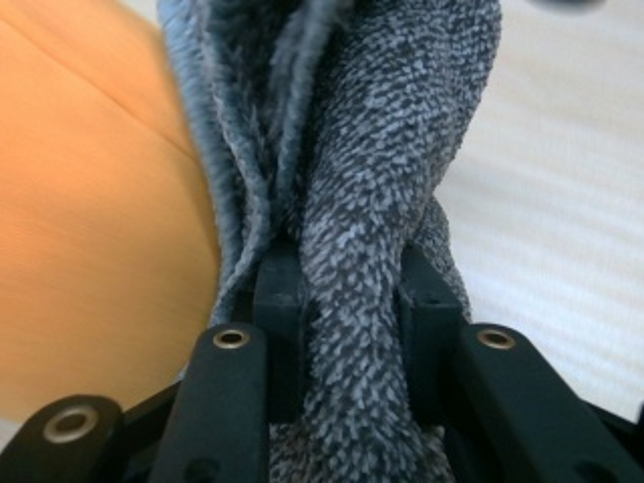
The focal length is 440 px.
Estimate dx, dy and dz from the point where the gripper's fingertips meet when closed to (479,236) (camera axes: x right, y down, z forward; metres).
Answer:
(0.062, -0.009, 0.072)

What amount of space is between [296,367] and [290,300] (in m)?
0.01

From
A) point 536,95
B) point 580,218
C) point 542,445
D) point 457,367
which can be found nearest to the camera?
point 542,445

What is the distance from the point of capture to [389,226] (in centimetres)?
7.9

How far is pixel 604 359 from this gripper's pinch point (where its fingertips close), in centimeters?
11.5

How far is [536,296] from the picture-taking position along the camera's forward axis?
0.17 meters

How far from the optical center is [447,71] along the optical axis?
0.09 m

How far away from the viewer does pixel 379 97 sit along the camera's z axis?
83 millimetres

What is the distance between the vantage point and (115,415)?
2.32 inches

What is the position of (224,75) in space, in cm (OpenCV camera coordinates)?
(-1.9, -3.2, 8.3)

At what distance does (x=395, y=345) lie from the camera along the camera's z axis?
0.248ft

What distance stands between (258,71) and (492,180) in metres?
0.14

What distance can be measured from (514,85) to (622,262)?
0.10 meters

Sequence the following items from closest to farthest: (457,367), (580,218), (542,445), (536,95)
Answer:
1. (542,445)
2. (457,367)
3. (580,218)
4. (536,95)

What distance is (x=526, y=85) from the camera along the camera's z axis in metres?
0.23

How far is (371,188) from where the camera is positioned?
0.08 metres

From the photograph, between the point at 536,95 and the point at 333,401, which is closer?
the point at 333,401

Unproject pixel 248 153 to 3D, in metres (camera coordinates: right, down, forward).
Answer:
(-0.015, -0.018, 0.088)

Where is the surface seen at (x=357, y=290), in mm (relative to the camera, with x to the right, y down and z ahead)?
(6, 8, 76)

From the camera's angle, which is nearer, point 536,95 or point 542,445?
point 542,445

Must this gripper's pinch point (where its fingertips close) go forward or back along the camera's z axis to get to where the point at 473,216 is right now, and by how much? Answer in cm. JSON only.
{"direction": "forward", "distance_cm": 7.7}

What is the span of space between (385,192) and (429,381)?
1.33 inches

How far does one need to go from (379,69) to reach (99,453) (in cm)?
7.7

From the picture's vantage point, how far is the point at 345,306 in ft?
0.25

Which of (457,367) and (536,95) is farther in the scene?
(536,95)

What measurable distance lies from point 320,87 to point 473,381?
6.1cm

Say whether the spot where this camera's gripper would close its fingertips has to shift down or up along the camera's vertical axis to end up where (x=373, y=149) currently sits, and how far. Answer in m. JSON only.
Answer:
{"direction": "up", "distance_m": 0.023}
